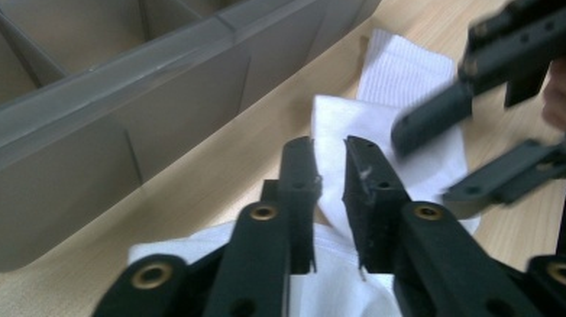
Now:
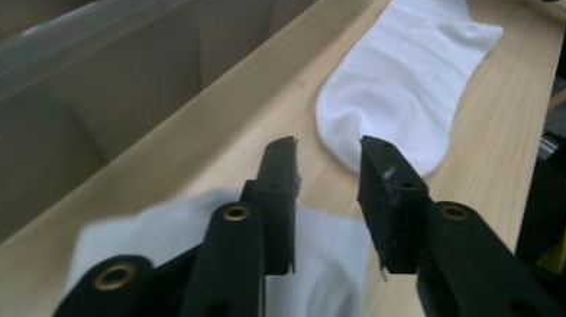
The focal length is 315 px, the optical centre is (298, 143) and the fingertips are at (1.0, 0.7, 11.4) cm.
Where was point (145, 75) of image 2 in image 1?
[195, 102]
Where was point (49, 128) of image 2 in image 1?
[104, 150]
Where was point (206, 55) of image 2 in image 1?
[249, 82]
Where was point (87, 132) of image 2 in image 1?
[134, 154]
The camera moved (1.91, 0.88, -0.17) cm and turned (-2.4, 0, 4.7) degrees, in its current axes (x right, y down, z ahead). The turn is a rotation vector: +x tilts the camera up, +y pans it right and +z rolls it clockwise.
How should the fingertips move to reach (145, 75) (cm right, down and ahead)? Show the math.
In image 1: (195, 102)
Lens distortion: small
Corrected for the turn = (195, 102) rotated by (2.4, 0, -4.7) degrees = (191, 97)
Parallax in x = 191 - 145 = 46 px
Pixels from centre = 191 - 298 = -107 px
Depth = (focal length * move right - pixels from centre * move ahead) / parallax = (315 * 1.91 - (-107) * (-0.17)) / 46 = (601.65 - 18.19) / 46 = 583.46 / 46 = 12.7 cm
Right of the camera = (x - centre x) * depth / focal length = (145 - 298) * 12.7 / 315 = -6.2 cm
Down from the camera = (y - centre y) * depth / focal length = (75 - 143) * 12.7 / 315 = -2.7 cm
Offset = (right, down, depth) - fingertips = (-6.2, -2.7, 12.7) - (1.0, 0.7, 11.4) = (-7.2, -3.4, 1.3) cm
Would the fingertips close on that exact spot? no
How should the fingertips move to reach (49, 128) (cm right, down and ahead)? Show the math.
In image 1: (104, 150)
Lens distortion: small
Corrected for the turn = (104, 150) rotated by (2.4, 0, -4.7) degrees = (105, 153)
Parallax in x = 105 - 49 = 56 px
Pixels from centre = 105 - 298 = -193 px
Depth = (focal length * move right - pixels from centre * move ahead) / parallax = (315 * 1.91 - (-193) * (-0.17)) / 56 = (601.65 - 32.81) / 56 = 568.84 / 56 = 10.2 cm
Right of the camera = (x - centre x) * depth / focal length = (49 - 298) * 10.2 / 315 = -8.1 cm
Down from the camera = (y - centre y) * depth / focal length = (128 - 143) * 10.2 / 315 = -0.5 cm
Offset = (right, down, depth) - fingertips = (-8.1, -0.5, 10.2) - (1.0, 0.7, 11.4) = (-9.1, -1.2, -1.2) cm
Would the fingertips close on that exact spot? no
